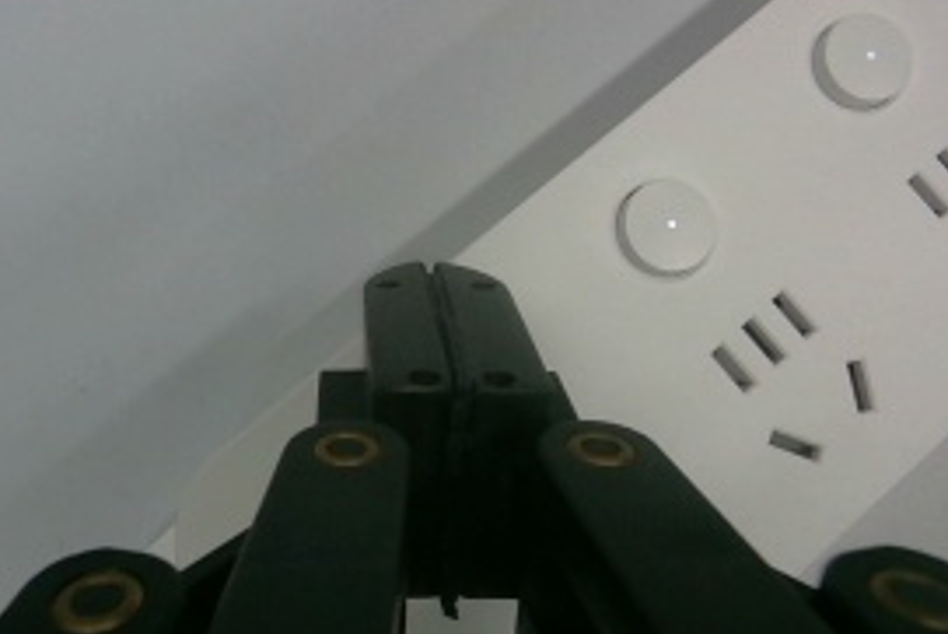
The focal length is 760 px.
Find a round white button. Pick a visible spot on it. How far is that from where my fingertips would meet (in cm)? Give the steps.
Where the fingertips would meet: at (411, 335), depth ≈ 10.8 cm
Round white button: at (865, 57), depth ≈ 12.0 cm
Ahead = object depth − fingertip depth = 12.0 − 10.8 = 1.2 cm
Right of the fingertips ≈ 7.3 cm
Down from the fingertips ≈ -4.5 cm
Total distance = √(ahead² + right² + down²) = √(1.2² + 7.3² + (-4.5)²) = 8.7 cm
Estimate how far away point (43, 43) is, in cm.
15.0
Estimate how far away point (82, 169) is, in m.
0.147
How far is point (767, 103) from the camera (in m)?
0.122
